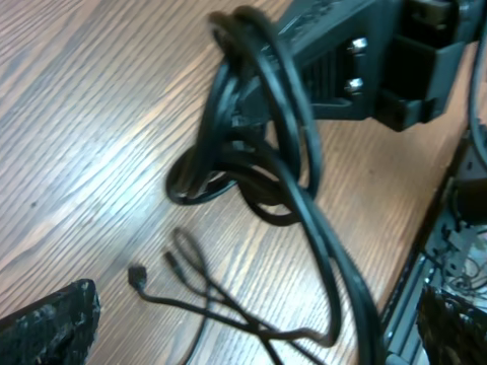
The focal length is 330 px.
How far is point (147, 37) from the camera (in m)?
0.363
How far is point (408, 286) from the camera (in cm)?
40.7
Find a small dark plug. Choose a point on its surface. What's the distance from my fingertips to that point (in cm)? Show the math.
Where the fingertips would meet: pixel (261, 299), depth ≈ 9.5 cm
Small dark plug: pixel (137, 273), depth ≈ 31.8 cm
Ahead = object depth - fingertip depth = 31.8 - 9.5 = 22.3 cm
Right of the fingertips ≈ -12.2 cm
Down from the fingertips ≈ 5.4 cm
Straight-line distance = √(ahead² + right² + down²) = √(22.3² + (-12.2)² + 5.4²) = 26.0 cm
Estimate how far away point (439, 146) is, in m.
0.494
